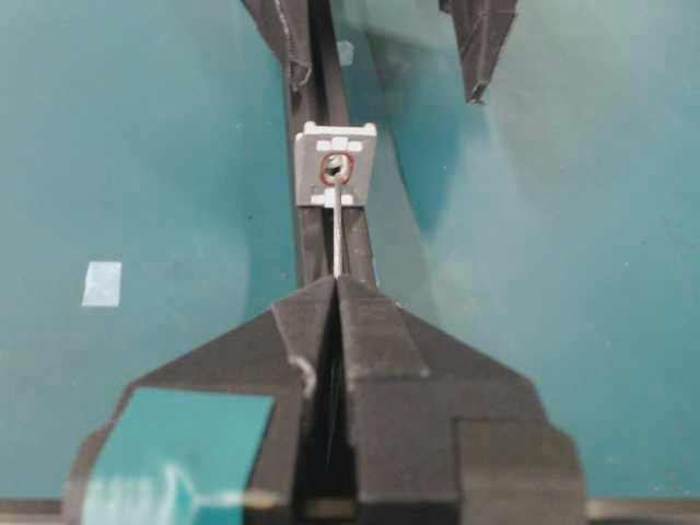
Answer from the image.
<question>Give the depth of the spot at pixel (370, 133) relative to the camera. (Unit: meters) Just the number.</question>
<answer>0.188</answer>
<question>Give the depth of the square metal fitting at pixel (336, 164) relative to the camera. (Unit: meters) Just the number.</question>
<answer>0.195</answer>
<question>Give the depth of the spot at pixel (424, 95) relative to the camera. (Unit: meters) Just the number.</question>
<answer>0.314</answer>
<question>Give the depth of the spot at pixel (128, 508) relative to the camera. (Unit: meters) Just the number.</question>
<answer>0.077</answer>
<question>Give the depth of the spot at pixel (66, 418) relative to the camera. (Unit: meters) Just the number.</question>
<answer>0.195</answer>
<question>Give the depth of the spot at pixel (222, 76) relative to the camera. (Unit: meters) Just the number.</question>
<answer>0.304</answer>
